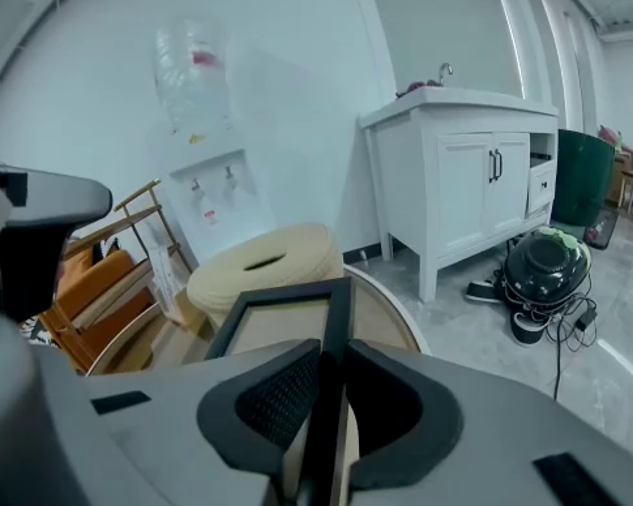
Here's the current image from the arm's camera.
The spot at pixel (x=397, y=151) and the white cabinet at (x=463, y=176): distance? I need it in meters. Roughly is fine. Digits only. 0.27
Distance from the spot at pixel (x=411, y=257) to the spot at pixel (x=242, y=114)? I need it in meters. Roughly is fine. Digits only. 1.16
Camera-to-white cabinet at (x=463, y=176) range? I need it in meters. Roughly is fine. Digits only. 0.54
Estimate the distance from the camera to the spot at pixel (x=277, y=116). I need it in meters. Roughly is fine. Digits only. 0.81
